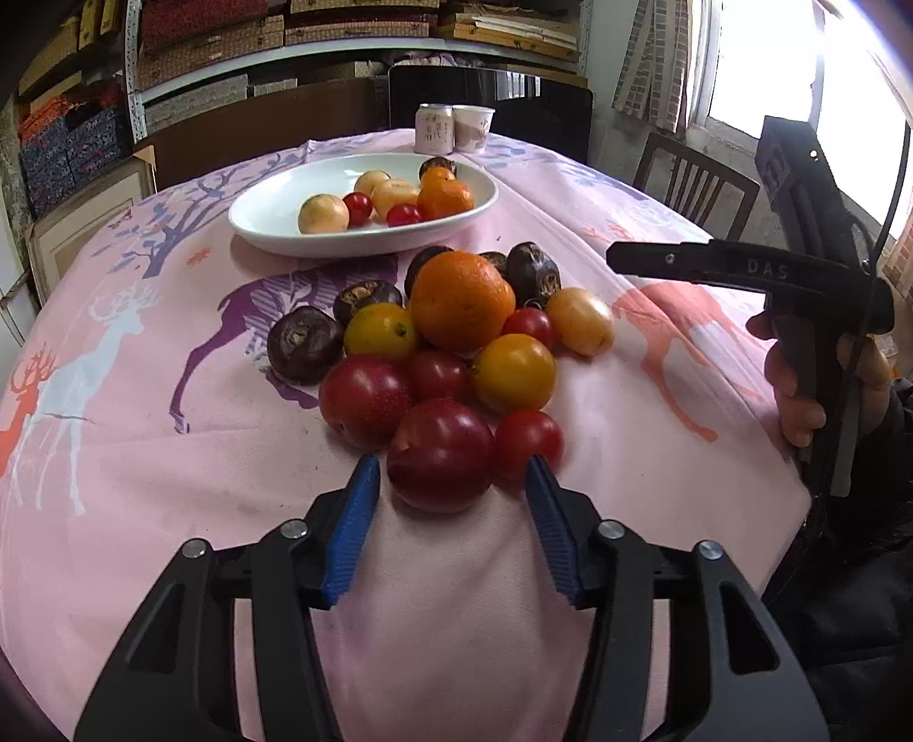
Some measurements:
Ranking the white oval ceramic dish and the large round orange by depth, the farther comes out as the white oval ceramic dish.
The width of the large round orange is 4.4cm.
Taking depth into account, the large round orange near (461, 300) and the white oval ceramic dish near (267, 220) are 25.8cm apart.
